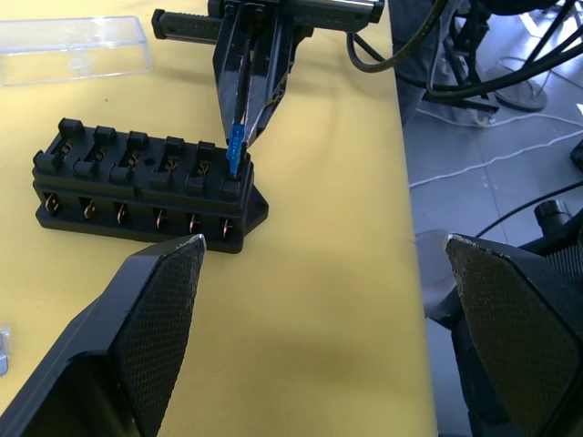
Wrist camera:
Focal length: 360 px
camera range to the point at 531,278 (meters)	0.07
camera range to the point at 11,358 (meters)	0.14
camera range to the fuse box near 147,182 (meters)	0.15
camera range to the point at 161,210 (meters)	0.16
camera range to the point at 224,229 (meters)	0.16
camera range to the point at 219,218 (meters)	0.16
